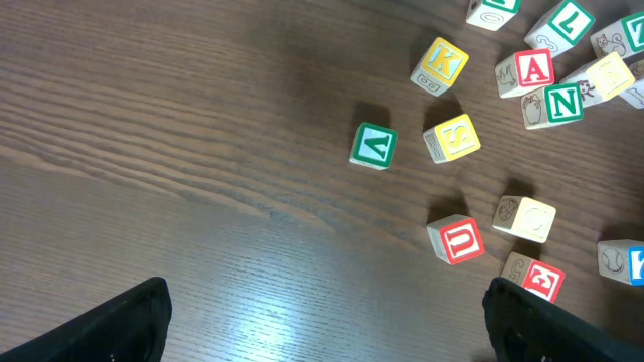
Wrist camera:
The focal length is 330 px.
Suppose you tipped the photo onto its side so its top edge faced right. Which of the green-edged wooden cube at (376,139) or the yellow block at (444,61) would sit nearer the right edge? Answer: the yellow block
If y grows downward from the top of the photo, does the yellow block at (444,61) have a smaller y than the green-edged wooden cube at (376,139)? Answer: yes
